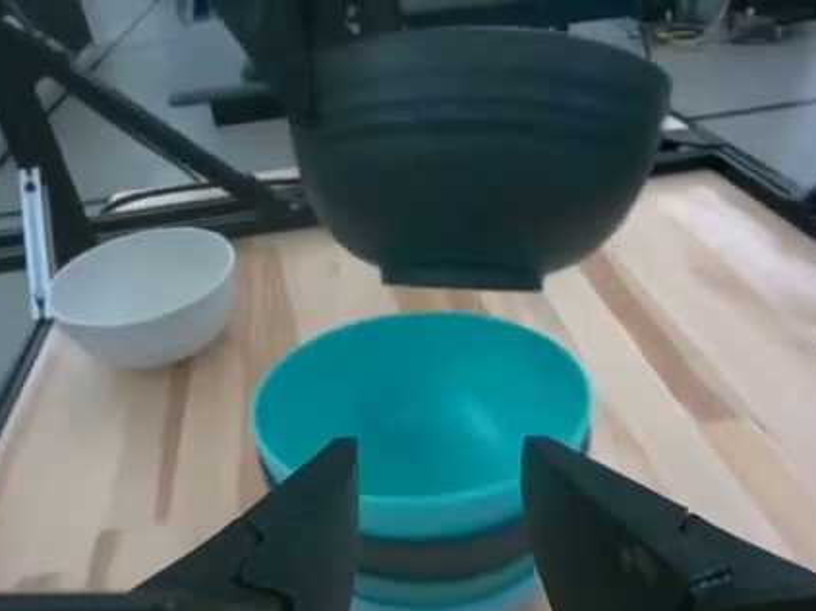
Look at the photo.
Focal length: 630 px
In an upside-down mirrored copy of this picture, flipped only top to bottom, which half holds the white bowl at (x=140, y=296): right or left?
left
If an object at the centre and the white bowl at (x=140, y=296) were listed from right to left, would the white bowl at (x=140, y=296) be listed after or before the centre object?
after
